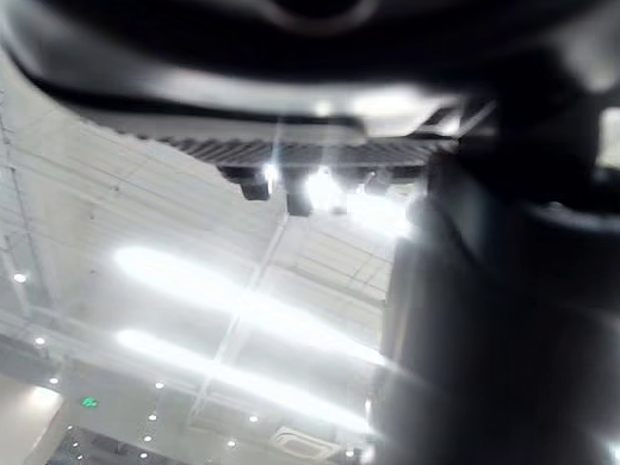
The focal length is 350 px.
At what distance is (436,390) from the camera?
6.2cm

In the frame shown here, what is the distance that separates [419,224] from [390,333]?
0.93 inches

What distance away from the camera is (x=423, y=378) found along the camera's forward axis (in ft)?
0.209

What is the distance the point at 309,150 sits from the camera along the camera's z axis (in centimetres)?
6.7

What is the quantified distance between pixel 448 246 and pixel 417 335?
0.018 metres

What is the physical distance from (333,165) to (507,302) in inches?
1.60

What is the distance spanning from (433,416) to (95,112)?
0.243 ft

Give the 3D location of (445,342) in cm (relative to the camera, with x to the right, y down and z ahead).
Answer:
(2.4, 2.0, 6.3)

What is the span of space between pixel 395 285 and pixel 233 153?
43 mm

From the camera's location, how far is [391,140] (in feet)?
0.211

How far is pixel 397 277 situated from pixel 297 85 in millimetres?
44

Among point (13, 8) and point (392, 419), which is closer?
point (13, 8)

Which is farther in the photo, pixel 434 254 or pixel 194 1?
pixel 434 254

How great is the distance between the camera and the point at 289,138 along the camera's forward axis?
6.3 centimetres

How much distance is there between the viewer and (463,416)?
59 mm

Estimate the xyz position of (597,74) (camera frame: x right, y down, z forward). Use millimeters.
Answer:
(37, -20, 44)

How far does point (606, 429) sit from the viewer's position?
57mm

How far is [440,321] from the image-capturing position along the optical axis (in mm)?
64

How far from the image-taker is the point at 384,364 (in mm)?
72

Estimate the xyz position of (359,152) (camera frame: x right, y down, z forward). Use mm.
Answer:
(10, -15, 68)
